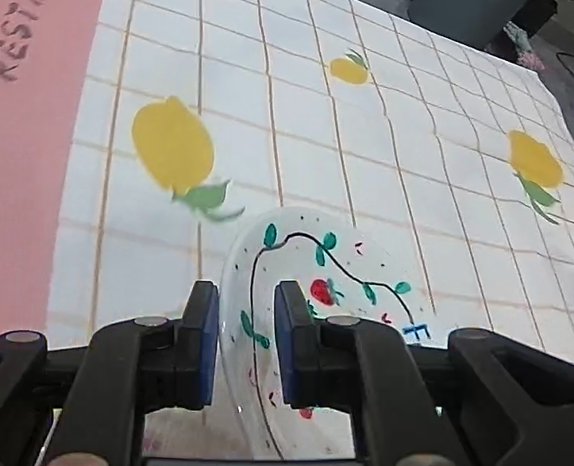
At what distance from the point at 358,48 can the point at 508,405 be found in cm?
44.0

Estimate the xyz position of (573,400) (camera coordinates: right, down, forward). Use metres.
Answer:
(0.044, 0.027, 0.082)

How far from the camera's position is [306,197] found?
348 mm

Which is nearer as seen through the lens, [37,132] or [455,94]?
[37,132]

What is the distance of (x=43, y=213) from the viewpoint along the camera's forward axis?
255 mm

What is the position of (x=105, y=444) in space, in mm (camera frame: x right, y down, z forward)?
(-22, 27, 68)

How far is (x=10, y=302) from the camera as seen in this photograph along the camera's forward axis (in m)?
0.23

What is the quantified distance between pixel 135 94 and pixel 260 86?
93mm

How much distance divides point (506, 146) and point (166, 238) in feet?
1.16

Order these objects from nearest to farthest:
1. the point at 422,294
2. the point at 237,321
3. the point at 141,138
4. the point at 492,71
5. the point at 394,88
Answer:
the point at 237,321 → the point at 141,138 → the point at 422,294 → the point at 394,88 → the point at 492,71

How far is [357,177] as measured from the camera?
381mm

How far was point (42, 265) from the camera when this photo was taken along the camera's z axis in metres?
0.24

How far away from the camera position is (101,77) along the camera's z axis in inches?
12.46

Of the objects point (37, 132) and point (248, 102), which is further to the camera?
point (248, 102)

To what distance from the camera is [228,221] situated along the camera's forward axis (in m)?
0.31

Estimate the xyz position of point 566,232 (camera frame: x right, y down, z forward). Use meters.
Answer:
(0.250, 0.005, 0.491)

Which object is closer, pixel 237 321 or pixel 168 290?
pixel 237 321

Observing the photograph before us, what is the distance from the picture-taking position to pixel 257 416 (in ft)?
0.54

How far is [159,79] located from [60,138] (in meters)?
0.08

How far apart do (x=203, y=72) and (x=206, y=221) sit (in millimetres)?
113

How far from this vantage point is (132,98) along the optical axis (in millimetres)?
320

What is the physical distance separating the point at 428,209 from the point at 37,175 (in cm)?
25.7

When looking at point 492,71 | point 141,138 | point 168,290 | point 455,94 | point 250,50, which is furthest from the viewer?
point 492,71
